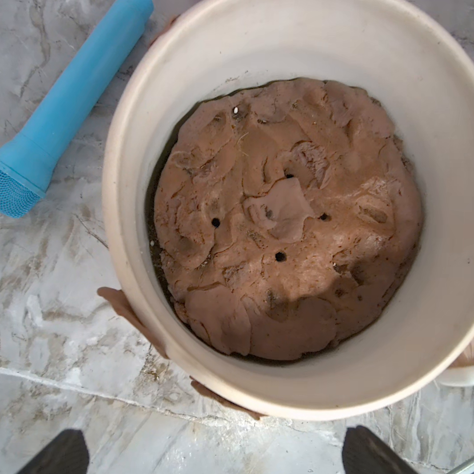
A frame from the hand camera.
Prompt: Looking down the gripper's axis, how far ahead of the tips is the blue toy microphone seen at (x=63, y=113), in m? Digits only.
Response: 0.240

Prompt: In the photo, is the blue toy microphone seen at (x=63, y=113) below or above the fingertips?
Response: above

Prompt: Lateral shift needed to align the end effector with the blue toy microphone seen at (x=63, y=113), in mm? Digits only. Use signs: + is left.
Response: 137

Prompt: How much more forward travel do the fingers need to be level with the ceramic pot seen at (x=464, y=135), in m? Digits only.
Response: 0.109

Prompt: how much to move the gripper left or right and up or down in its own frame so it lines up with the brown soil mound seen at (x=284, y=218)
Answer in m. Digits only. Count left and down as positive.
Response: -0.045, -0.030

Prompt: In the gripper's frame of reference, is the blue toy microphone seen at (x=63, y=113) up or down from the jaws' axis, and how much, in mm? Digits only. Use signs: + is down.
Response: -88

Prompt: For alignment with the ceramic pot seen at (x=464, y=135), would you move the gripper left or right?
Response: right

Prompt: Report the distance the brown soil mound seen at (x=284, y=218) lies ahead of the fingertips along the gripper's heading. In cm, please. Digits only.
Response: 12.8

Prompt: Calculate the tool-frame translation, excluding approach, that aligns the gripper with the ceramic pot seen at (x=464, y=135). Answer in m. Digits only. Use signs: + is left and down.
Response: -0.132, -0.079

